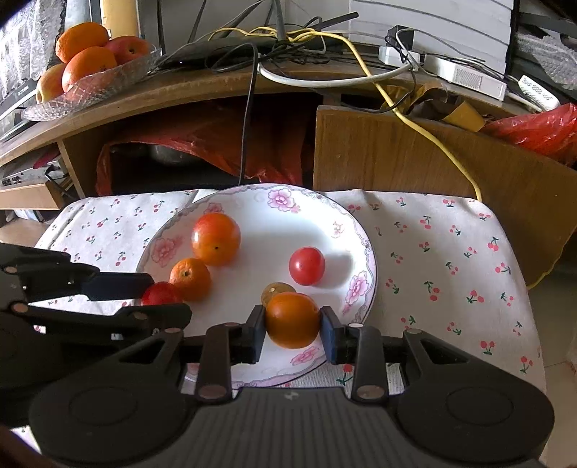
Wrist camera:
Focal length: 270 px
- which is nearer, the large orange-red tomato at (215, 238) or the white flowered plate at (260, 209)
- That would be the large orange-red tomato.
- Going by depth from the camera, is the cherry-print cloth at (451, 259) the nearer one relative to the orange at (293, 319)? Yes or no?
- No.
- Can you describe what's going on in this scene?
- A black gripper is over a flowered plate holding several round red and orange fruits that look like tomatoes, with one orange one between its jaws. The plate sits on a white cloth with a small red print. Behind it is a wooden shelf with a clear bowl of fruit, tangled cables and some electronic devices.
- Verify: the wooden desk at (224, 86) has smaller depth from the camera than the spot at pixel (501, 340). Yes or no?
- No.
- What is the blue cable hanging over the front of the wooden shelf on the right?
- That cable is yellow, not blue.
